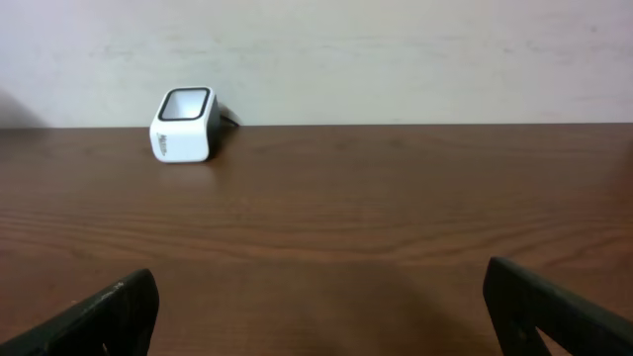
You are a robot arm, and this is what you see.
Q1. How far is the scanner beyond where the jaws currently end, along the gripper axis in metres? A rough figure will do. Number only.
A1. 0.39

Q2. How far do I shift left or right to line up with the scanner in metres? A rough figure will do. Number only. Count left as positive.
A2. 0.19

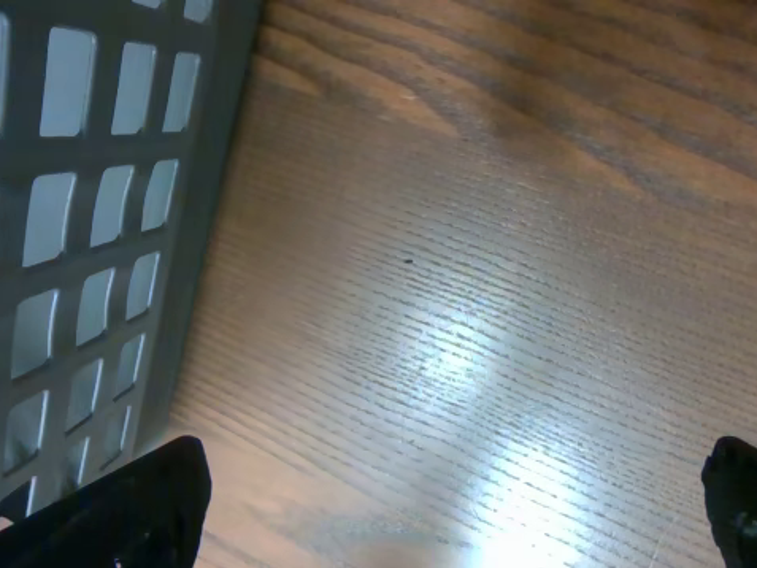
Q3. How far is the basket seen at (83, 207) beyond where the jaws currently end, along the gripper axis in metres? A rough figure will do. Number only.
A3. 0.07

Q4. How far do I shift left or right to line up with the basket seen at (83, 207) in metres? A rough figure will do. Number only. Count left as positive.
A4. 0.10

